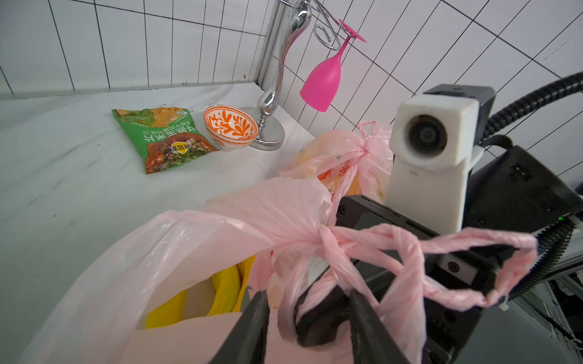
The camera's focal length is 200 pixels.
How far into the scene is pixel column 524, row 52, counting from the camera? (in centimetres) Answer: That's 42.7 centimetres.
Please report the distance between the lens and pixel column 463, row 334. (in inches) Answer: Roughly 4.5 inches from the viewpoint.
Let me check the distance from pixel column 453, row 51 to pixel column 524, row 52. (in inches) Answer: I'd say 4.9 inches.
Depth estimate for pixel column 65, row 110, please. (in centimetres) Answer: Approximately 34.8 centimetres.
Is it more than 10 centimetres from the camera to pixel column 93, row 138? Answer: Yes
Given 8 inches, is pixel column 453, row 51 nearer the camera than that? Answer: No
